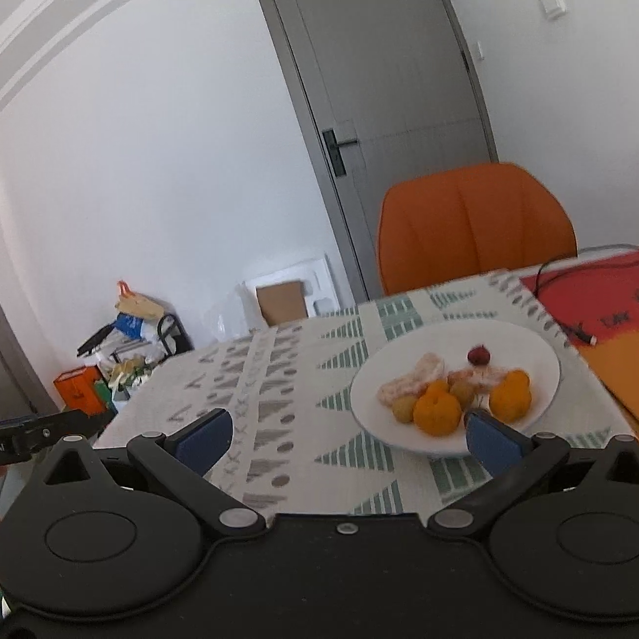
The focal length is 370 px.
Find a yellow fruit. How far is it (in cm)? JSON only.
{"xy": [436, 411], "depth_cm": 30.0}
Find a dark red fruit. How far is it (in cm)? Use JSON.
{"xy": [479, 356], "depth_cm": 37.1}
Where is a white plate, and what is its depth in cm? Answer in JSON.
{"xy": [515, 347], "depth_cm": 35.7}
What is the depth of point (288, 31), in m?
1.291
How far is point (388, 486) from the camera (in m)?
0.284
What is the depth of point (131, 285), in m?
1.859
